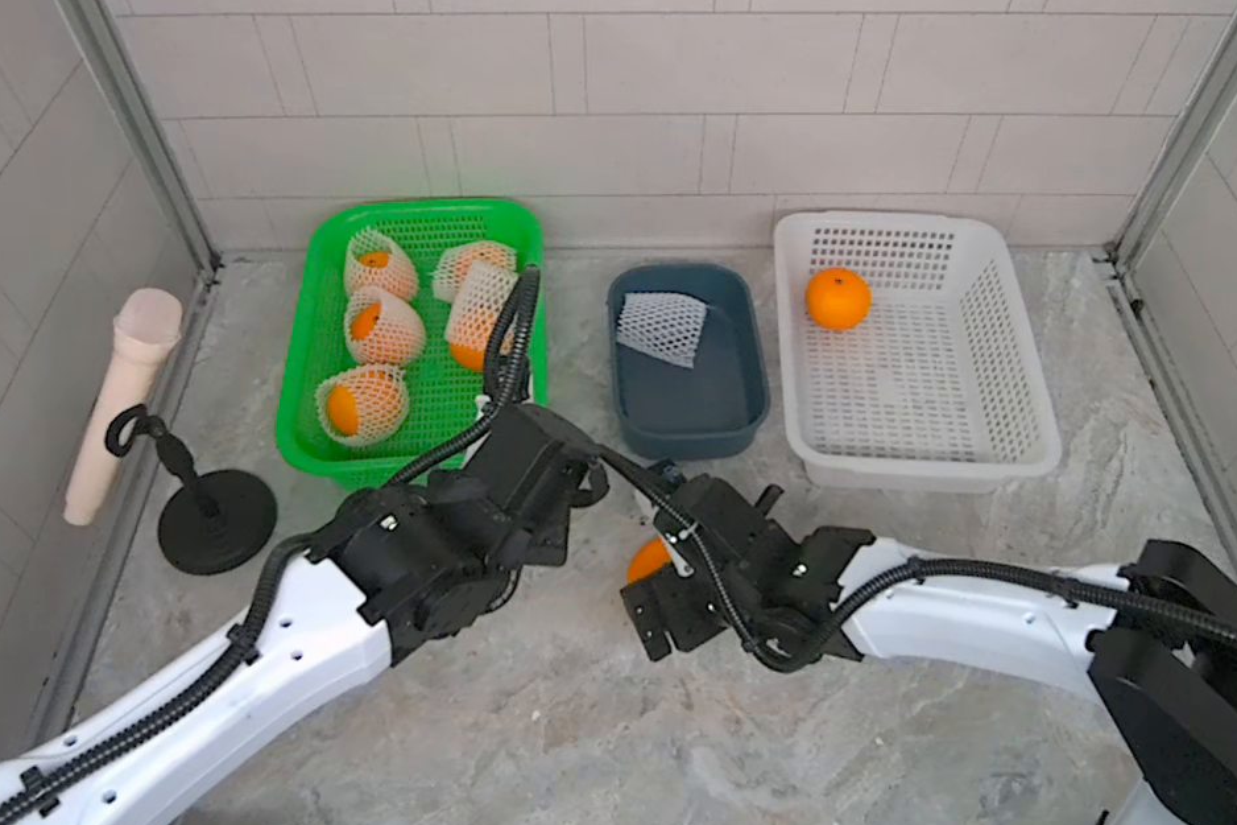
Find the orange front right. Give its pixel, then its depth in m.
(838, 298), 1.122 m
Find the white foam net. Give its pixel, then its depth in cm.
(665, 325), 108.8 cm
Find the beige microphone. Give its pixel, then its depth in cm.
(147, 321), 76.3 cm
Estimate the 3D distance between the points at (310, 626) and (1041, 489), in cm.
79.4
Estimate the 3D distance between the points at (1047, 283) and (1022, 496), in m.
0.323
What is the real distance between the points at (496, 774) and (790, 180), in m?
0.741
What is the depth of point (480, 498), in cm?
56.2
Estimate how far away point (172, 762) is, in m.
0.428
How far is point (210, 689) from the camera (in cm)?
44.5
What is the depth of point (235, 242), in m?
1.245
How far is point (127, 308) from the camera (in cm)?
76.2
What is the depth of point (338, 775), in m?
0.827
